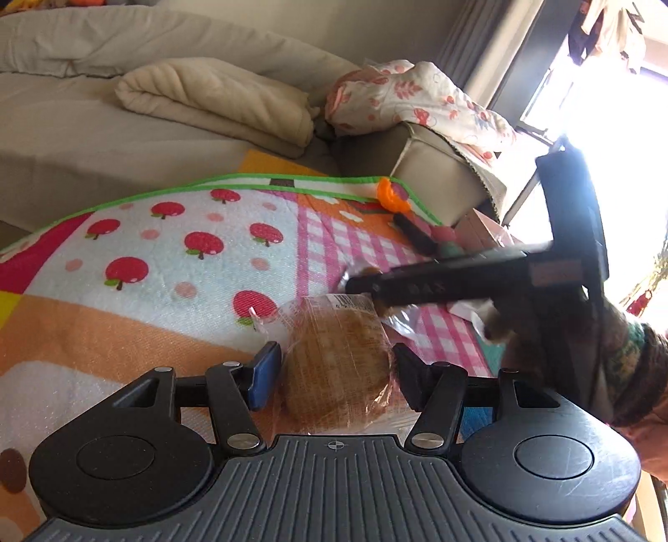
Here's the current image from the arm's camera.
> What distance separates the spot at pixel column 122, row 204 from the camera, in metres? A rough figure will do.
0.23m.
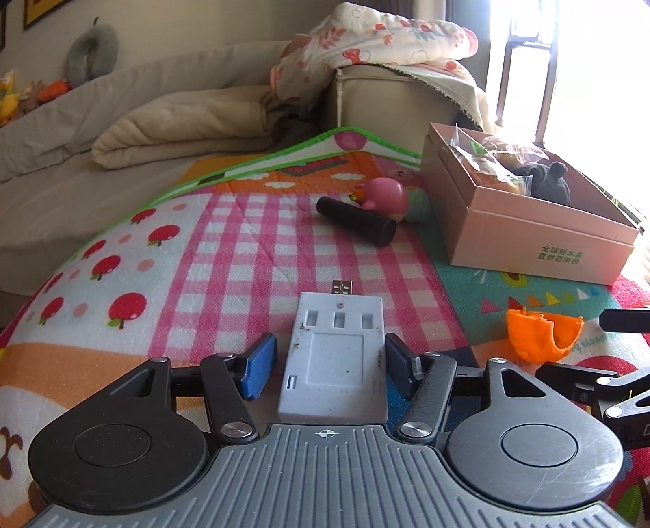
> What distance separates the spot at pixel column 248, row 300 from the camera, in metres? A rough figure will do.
0.19m.
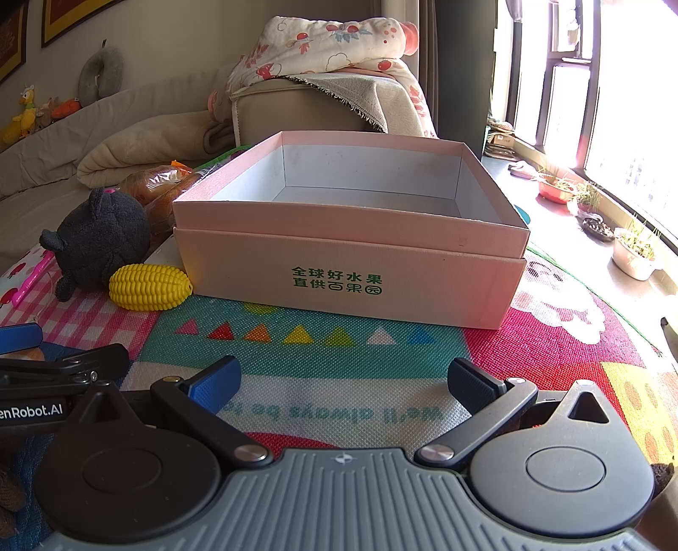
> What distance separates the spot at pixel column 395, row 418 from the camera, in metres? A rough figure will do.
0.13m.
